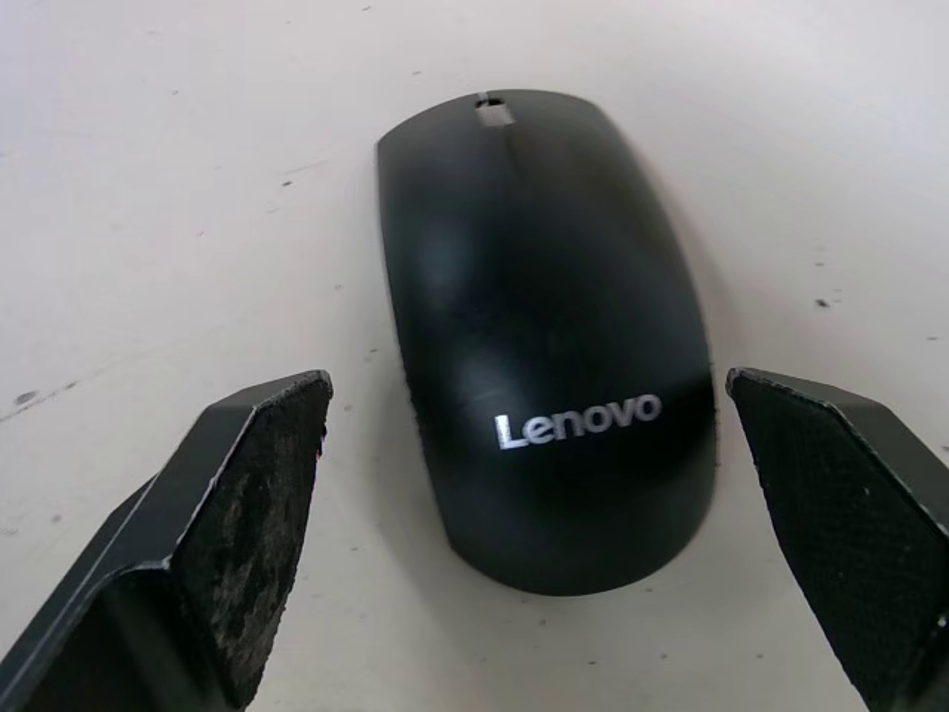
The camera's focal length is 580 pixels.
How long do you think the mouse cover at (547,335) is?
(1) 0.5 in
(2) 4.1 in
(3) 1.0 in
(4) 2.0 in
(2)
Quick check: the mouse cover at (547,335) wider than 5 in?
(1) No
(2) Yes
(1)
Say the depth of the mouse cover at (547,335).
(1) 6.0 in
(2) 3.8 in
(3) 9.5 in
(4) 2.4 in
(2)
